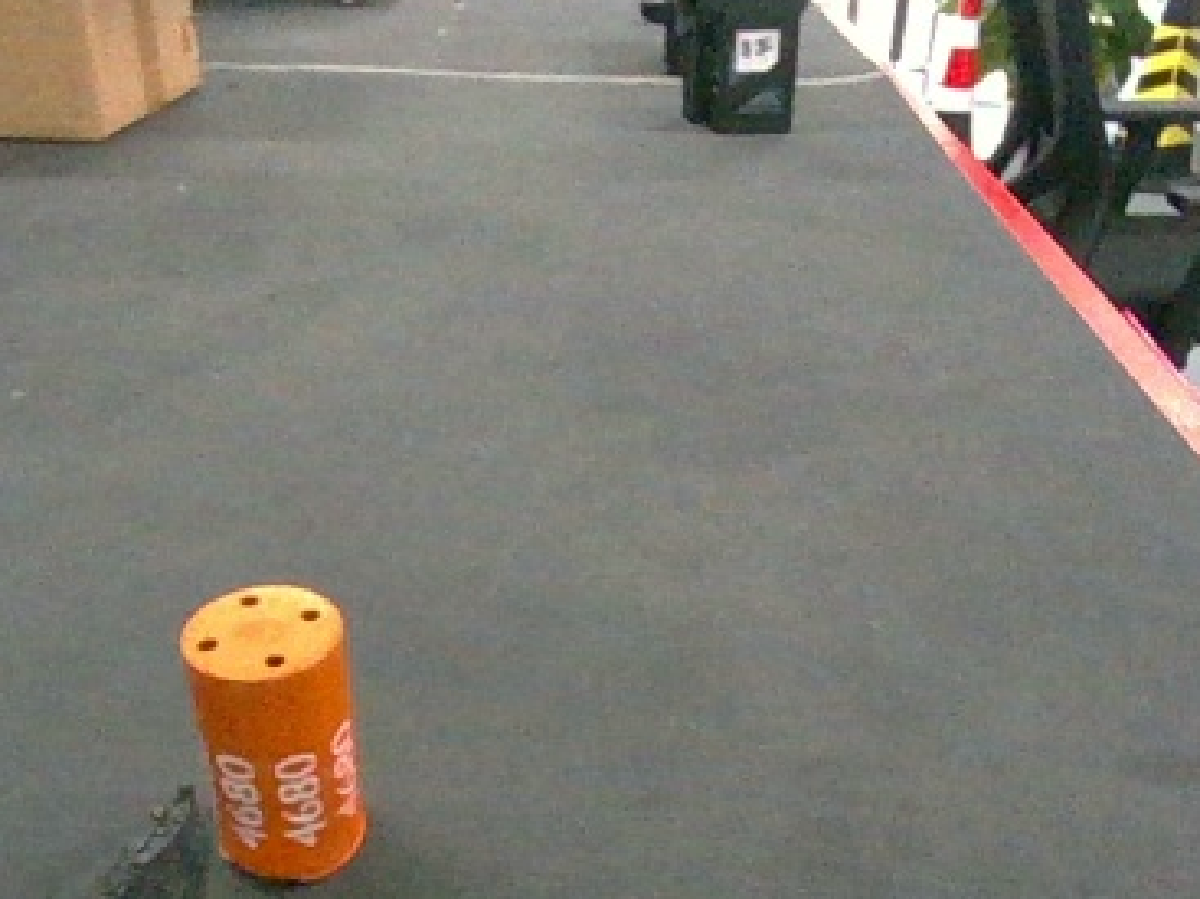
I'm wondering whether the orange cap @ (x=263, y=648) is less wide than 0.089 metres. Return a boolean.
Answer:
True
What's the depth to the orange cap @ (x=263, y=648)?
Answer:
Close to 35.9 centimetres.
